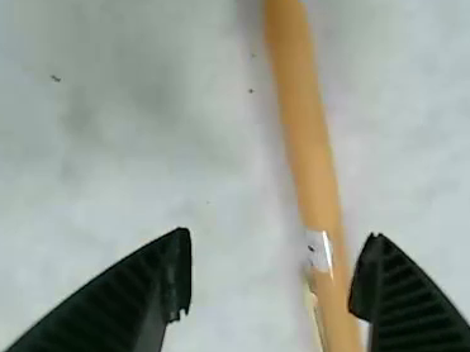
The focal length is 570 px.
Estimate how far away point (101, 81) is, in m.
0.155
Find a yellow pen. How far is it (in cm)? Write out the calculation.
Pixel: (299, 123)
Endpoints: (297, 194), (337, 187)
Size in the image = sqrt((337 - 297)**2 + (194 - 187)**2) = 41 px
Physical size ~ 1.2 cm
Distance = focal length * physical size / size in the image = 570 * 1.2 / 41 = 16.7 cm
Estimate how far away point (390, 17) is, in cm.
16.2
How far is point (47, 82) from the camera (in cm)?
15.2
